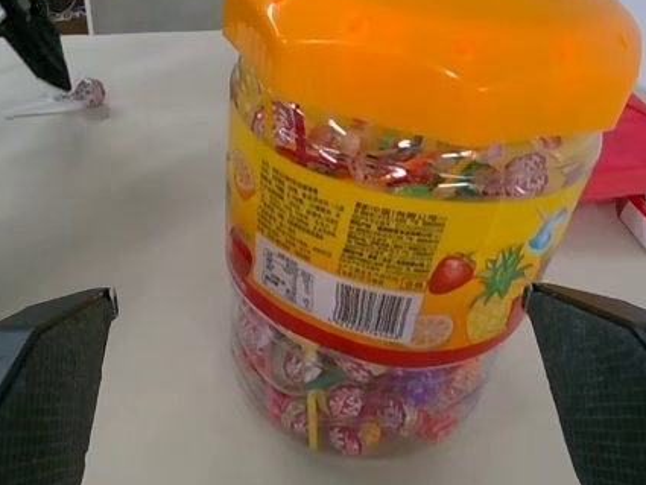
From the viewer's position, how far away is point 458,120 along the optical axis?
0.173 metres

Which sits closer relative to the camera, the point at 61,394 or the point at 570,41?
the point at 61,394

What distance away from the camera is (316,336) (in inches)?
9.45

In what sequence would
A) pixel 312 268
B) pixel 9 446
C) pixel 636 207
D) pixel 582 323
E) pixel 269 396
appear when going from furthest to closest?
1. pixel 636 207
2. pixel 269 396
3. pixel 312 268
4. pixel 582 323
5. pixel 9 446

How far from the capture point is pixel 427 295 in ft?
0.709

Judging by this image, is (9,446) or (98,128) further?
(98,128)

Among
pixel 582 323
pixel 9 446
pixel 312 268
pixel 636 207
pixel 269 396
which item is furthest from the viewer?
pixel 636 207

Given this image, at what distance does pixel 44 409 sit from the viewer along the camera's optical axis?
0.070 m

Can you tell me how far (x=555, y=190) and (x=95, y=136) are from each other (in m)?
0.404

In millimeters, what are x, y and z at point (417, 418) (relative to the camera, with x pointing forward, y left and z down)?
(276, -43, 81)

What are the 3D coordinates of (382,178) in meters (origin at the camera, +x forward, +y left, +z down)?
(0.189, -0.018, -0.020)

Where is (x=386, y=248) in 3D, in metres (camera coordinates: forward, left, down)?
(0.205, -0.021, 0.002)

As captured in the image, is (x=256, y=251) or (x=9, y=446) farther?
(x=256, y=251)

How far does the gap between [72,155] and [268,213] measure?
0.310m

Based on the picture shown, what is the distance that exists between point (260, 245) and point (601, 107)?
4.91 inches

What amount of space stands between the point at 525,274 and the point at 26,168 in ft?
1.242

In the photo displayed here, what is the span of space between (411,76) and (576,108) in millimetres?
52

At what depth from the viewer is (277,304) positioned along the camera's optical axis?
0.794ft

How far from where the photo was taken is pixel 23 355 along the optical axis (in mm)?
68

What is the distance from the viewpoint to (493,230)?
20.2 cm

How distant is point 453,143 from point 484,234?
0.130 ft

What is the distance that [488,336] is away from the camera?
9.57 inches

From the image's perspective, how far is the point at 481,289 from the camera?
0.721ft
